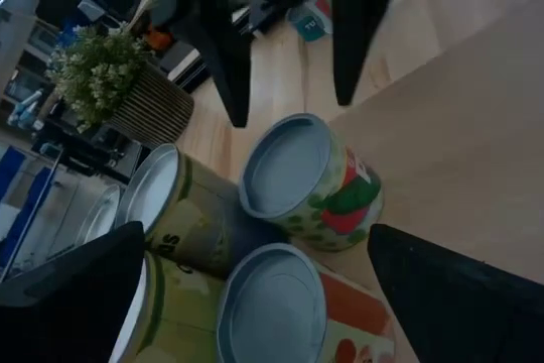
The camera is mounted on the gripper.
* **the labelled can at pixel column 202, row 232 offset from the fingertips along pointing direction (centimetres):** 7.1
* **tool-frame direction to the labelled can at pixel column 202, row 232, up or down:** down
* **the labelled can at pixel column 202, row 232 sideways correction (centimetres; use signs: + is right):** -2.9
